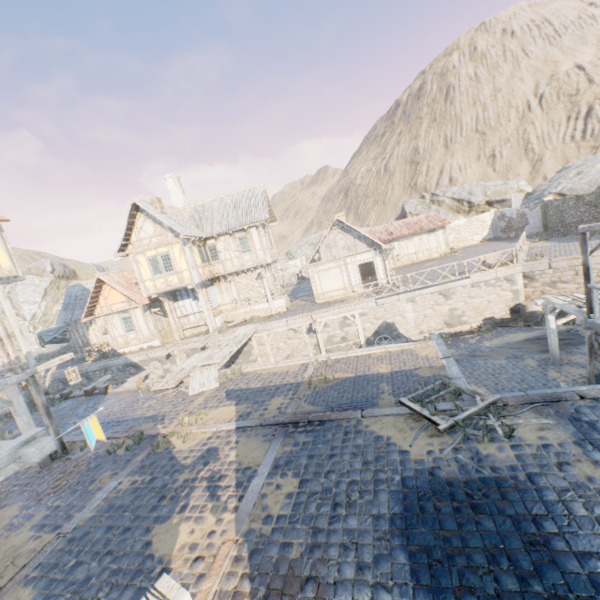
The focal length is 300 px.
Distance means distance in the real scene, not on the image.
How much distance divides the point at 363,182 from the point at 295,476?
8312 centimetres

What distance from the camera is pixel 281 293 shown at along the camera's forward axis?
78.0 ft

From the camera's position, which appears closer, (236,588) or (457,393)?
(236,588)

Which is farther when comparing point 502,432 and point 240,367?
point 240,367

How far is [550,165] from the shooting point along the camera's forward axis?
45312 millimetres

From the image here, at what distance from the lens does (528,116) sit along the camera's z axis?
5428 centimetres

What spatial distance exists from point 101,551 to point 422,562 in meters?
5.76

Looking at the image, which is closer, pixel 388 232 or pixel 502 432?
pixel 502 432

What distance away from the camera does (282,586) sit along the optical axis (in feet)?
14.0

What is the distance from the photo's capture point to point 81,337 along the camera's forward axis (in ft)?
86.8

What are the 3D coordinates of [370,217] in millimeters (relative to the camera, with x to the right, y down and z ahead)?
(16103, -18875, 68250)

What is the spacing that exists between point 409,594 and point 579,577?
1990 mm

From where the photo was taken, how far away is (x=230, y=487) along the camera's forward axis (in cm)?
646

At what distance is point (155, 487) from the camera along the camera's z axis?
709cm

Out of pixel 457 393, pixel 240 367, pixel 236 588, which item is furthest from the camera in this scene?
pixel 240 367

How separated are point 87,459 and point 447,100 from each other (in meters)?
89.1

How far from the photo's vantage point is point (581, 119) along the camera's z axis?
152ft

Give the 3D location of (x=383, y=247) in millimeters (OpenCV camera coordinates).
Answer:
(6009, -3793, 21484)

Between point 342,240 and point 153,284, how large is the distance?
13.8m

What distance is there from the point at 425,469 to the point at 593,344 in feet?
27.9

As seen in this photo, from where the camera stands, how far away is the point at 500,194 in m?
35.1

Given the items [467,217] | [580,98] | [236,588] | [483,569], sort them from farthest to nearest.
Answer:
[580,98] > [467,217] > [236,588] > [483,569]

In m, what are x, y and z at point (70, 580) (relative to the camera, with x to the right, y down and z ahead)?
(-4.00, 4.90, 5.24)
